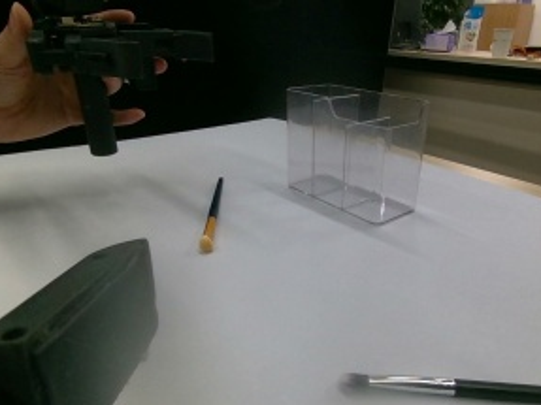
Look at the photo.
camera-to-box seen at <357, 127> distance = 0.335 metres.
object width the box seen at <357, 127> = 0.130 metres.
